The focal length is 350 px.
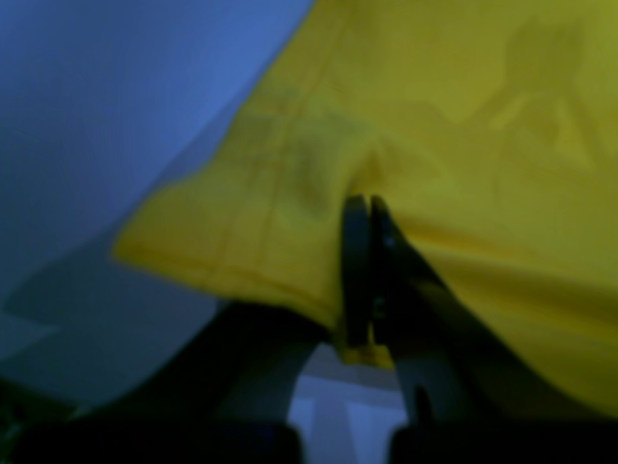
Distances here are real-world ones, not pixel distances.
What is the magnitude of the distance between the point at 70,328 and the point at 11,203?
0.208 feet

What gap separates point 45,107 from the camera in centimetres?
18.2

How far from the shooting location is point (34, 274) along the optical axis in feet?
0.564

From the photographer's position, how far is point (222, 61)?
197mm

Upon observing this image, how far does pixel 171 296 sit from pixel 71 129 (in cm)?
9.4

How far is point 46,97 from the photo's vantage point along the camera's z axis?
18.3 centimetres

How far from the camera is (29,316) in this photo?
0.553 feet

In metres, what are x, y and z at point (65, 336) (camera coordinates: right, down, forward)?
(-0.107, 0.047, 0.168)

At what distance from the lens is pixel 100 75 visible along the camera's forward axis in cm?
18.7

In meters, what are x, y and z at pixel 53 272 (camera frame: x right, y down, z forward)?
(-0.115, 0.018, 0.173)

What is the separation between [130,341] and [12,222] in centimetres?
7.6

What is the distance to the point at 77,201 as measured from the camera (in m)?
0.179

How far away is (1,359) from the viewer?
0.164 meters

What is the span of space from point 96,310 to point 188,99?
11.2cm

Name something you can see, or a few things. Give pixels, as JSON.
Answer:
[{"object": "cloth", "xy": [511, 160]}]
